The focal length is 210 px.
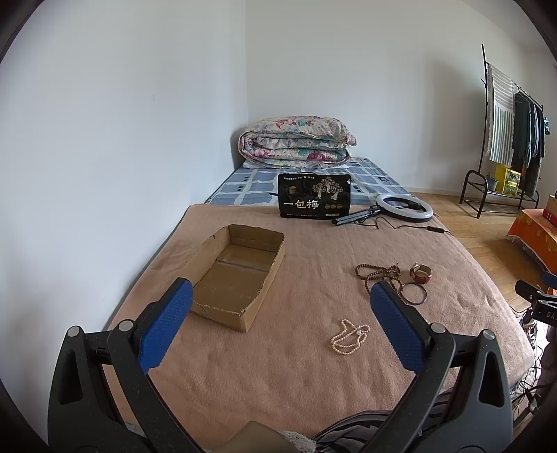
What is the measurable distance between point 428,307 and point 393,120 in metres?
1.75

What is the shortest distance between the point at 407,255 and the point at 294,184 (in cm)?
41.4

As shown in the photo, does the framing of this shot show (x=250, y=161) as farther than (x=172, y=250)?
Yes

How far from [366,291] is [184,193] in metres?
0.68

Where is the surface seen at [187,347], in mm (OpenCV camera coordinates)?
(-166, 230, 312)

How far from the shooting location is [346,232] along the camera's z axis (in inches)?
25.34

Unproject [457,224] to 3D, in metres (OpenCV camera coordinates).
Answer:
(1.415, 0.042, 1.275)

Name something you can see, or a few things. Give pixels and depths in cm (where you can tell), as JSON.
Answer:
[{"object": "pearl necklace", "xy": [349, 337]}, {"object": "folded floral quilt", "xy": [296, 143], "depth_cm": 129.5}]

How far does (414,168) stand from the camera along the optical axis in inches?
68.69

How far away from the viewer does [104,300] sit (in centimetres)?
33.8

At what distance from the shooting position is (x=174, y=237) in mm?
622

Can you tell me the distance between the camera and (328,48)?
133.0cm

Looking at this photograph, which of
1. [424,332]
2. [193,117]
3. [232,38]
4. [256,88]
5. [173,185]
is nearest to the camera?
[424,332]

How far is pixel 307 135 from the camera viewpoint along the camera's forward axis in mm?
1235

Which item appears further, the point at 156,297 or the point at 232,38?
the point at 232,38

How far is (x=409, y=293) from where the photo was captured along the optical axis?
0.40 meters

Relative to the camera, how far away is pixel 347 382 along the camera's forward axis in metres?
0.25

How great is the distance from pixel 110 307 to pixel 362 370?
21.11 inches
